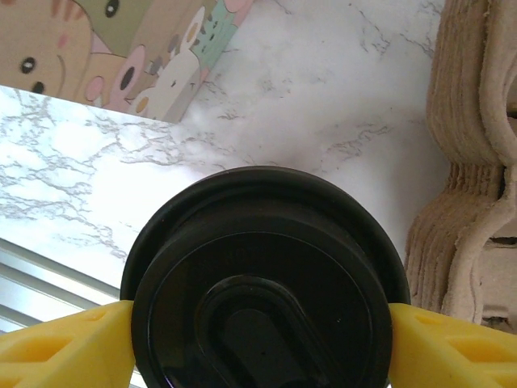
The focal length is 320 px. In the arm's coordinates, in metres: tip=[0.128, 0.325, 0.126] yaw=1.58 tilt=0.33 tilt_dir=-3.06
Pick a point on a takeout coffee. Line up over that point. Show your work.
Takeout coffee: pixel (262, 283)
Spot straight below the gripper: (259, 317)
Error right in the image ~ 0.001 m
Error up in the image ~ 0.014 m
Image right, in the arm's axes = (cos(yaw), sin(yaw)) = (cos(1.58), sin(1.58)) = (-0.009, 1.000)
Image up, in the arm's axes = (-sin(yaw), cos(yaw)) = (-1.000, -0.009)
Move = error right * image right + error up * image up = 0.001 * (-0.009, 1.000) + 0.014 * (-1.000, -0.009) = (-0.014, 0.001) m
Goal = tip + move = (0.128, 0.325) + (-0.014, 0.001) = (0.114, 0.326) m
Distance to move = sqrt((-0.014)**2 + 0.001**2) = 0.014 m
Lined up before the move (within 0.02 m)? 0.014 < 0.02, so yes
